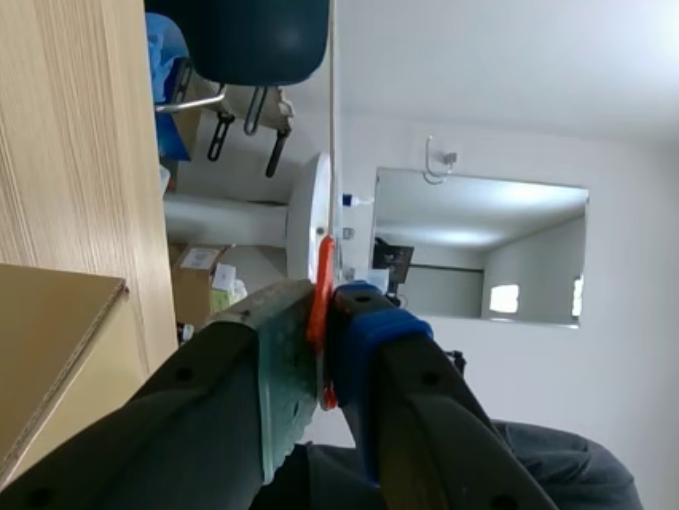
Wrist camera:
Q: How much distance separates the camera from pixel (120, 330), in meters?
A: 0.19 m
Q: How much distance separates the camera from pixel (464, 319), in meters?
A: 2.66 m
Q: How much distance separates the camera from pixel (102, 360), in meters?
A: 0.18 m
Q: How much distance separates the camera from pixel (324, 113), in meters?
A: 2.65 m
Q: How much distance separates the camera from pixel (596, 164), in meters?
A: 2.63 m
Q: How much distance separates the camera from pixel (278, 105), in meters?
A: 2.34 m
